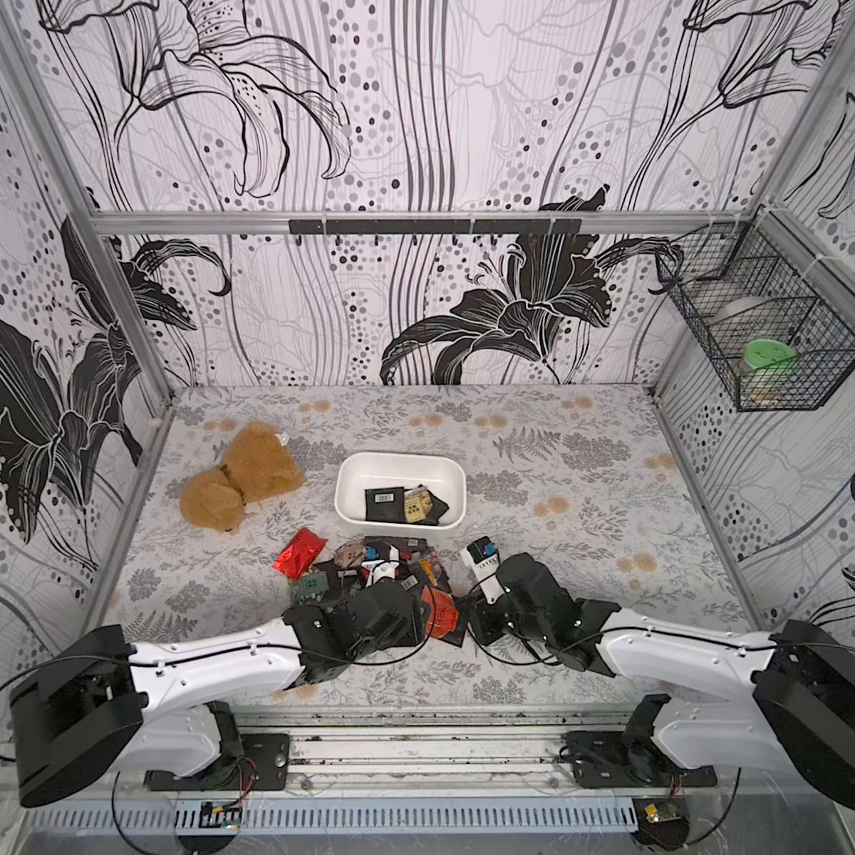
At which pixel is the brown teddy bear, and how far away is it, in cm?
(259, 464), 97.1 cm
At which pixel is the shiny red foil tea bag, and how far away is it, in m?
(297, 556), 0.943 m
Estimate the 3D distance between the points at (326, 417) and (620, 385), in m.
0.710
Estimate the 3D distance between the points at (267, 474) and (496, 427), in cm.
51.4
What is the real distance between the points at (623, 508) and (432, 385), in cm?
50.0
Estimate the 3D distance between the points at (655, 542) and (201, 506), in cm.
84.0
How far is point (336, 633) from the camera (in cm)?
63.5
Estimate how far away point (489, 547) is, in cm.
77.3
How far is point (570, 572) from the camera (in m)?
0.948
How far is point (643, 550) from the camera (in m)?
0.974
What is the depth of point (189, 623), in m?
0.891
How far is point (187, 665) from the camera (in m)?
0.480
